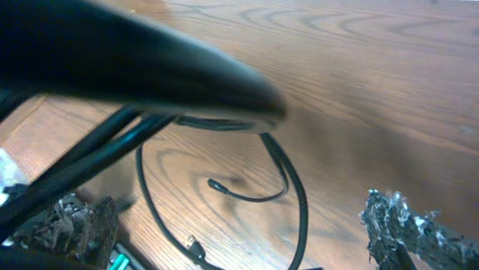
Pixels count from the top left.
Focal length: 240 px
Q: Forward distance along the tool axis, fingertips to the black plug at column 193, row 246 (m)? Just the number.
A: 0.22
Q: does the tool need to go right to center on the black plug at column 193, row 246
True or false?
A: false
